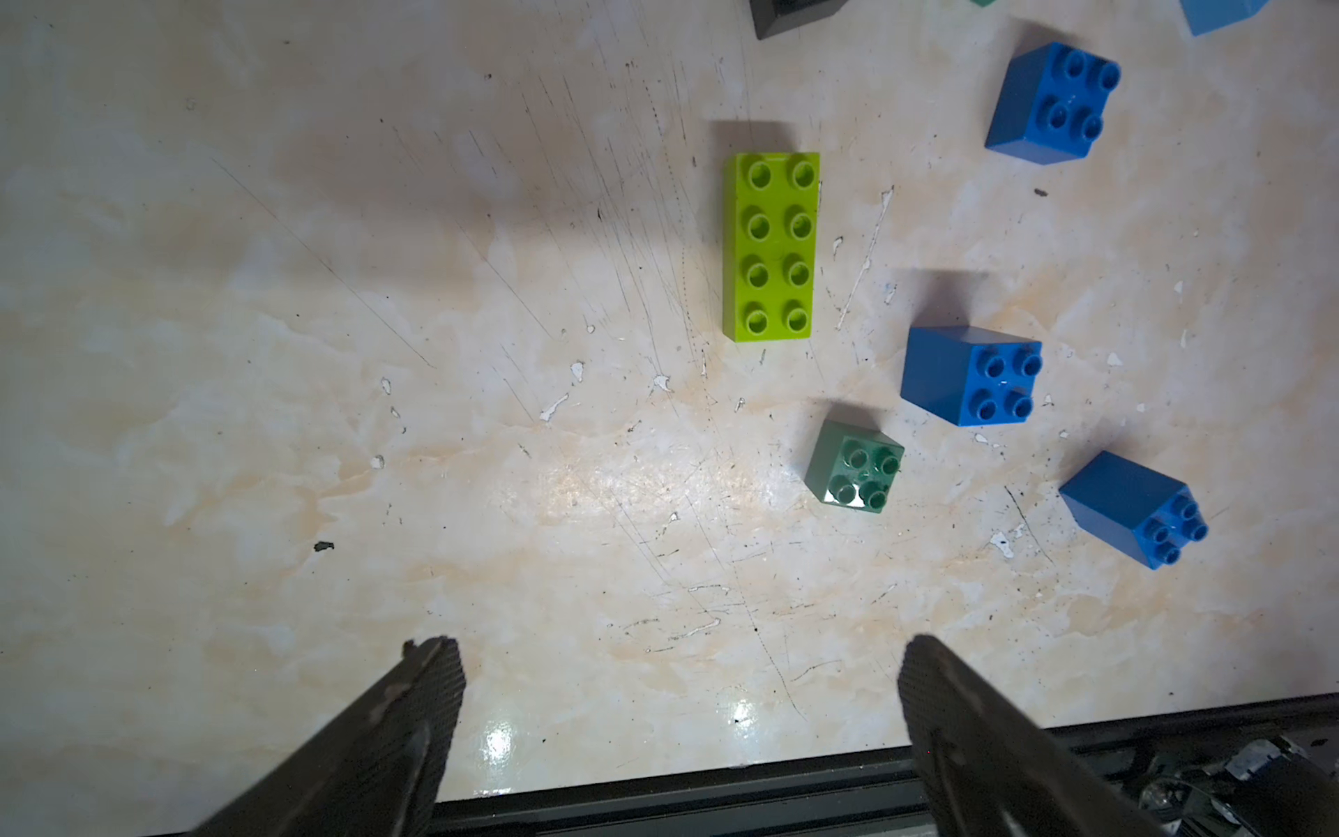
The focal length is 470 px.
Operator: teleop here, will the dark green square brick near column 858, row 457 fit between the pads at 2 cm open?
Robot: No.
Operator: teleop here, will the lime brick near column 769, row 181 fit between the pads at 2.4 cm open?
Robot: No.
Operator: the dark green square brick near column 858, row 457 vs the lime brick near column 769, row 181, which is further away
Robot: dark green square brick
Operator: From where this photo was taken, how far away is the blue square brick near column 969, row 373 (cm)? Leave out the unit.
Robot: 18.2
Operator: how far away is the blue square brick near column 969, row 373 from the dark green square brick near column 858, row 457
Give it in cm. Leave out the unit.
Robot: 5.3
